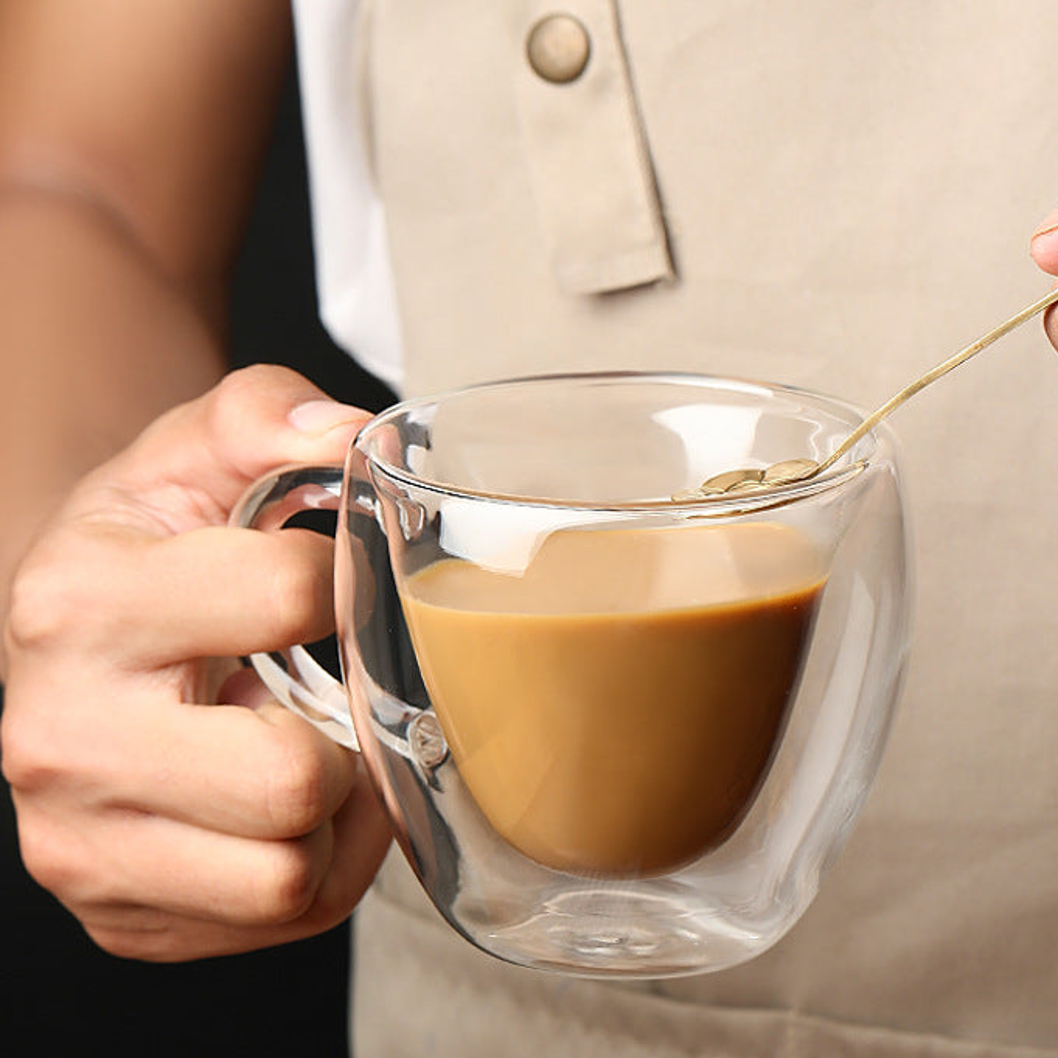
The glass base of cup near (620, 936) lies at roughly 0.369 meters from the camera.
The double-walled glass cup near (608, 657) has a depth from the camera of 0.335 meters.
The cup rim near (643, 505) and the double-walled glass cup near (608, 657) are 0.028 meters apart.
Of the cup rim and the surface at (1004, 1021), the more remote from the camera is the surface at (1004, 1021).
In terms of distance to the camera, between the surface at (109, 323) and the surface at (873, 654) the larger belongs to the surface at (109, 323).
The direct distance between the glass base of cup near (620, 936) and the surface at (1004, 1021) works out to 0.130 meters.
